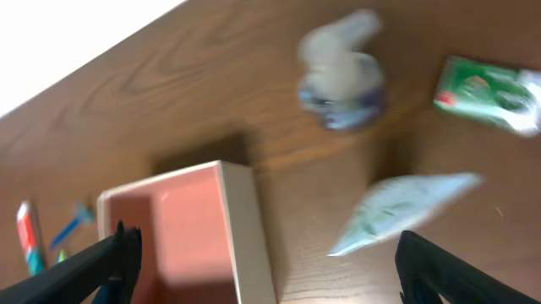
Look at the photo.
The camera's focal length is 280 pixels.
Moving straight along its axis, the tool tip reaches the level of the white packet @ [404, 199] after 5.0 cm.
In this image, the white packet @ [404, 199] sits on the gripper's right.
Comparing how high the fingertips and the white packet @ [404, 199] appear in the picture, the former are lower.
